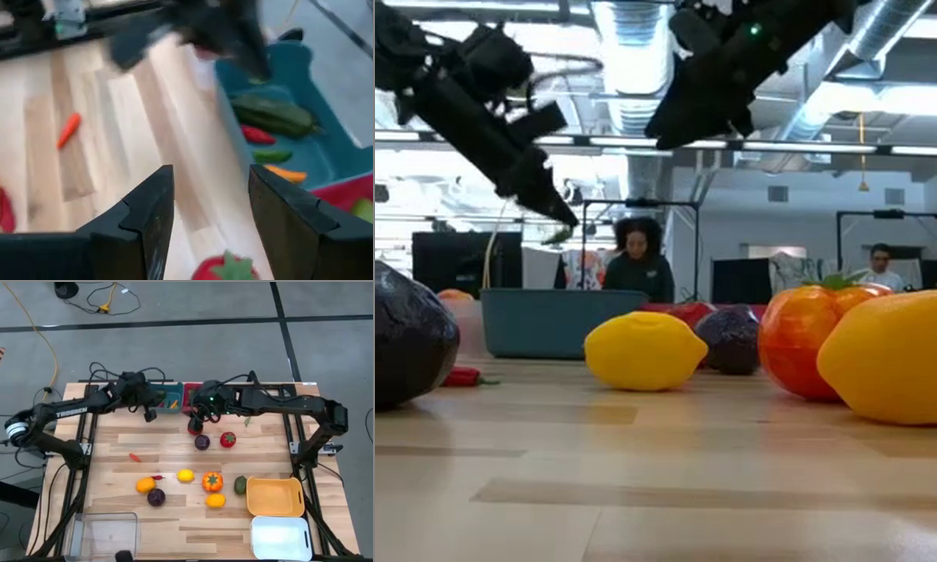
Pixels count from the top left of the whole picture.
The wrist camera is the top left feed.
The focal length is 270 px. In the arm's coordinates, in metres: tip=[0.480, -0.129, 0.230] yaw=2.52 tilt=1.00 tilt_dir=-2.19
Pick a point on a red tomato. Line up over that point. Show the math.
Red tomato: pixel (224, 266)
Going straight down, the gripper lands at: (198, 264)
Gap right in the image ≈ 0.024 m
Gap up in the image ≈ -0.004 m
Image right, in the arm's axes = (cos(yaw), sin(yaw)) = (cos(2.52), sin(2.52)) = (-0.813, 0.582)
Image up, in the arm's axes = (-sin(yaw), cos(yaw)) = (-0.582, -0.813)
Move = gap right × image right + gap up × image up = 0.024 × (-0.813, 0.582) + (-0.004) × (-0.582, -0.813) = (-0.017, 0.017) m
Target = tip + move = (0.480, -0.129) + (-0.017, 0.017) = (0.463, -0.112) m
Length of the move = √((-0.017)² + 0.017²) = 0.024 m
Already lined up (within 0.02 m)? 0.024 ≥ 0.02, so no
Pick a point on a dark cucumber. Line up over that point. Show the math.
Dark cucumber: pixel (274, 113)
Going straight down, the gripper lands at: (198, 264)
Gap right in the image ≈ 0.107 m
Gap up in the image ≈ 0.189 m
Image right, in the arm's axes = (cos(yaw), sin(yaw)) = (cos(2.52), sin(2.52)) = (-0.813, 0.582)
Image up, in the arm's axes = (-sin(yaw), cos(yaw)) = (-0.582, -0.813)
Move = gap right × image right + gap up × image up = 0.107 × (-0.813, 0.582) + 0.189 × (-0.582, -0.813) = (-0.197, -0.091) m
Target = tip + move = (0.480, -0.129) + (-0.197, -0.091) = (0.283, -0.220) m
Length of the move = √((-0.197)² + (-0.091)²) = 0.217 m
Already lined up (within 0.02 m)? 0.217 ≥ 0.02, so no
